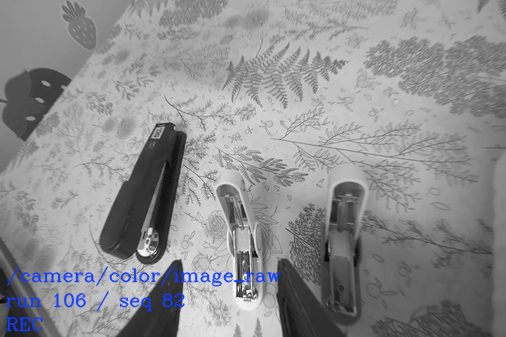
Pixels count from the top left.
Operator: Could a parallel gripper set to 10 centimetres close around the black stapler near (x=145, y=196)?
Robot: yes
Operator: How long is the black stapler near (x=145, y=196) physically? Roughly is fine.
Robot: 14 centimetres
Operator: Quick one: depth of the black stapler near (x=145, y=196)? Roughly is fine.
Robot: 21 centimetres
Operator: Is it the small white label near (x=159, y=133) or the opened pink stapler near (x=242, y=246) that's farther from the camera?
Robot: the small white label
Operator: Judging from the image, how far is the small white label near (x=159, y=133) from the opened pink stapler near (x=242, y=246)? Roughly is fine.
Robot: 15 centimetres
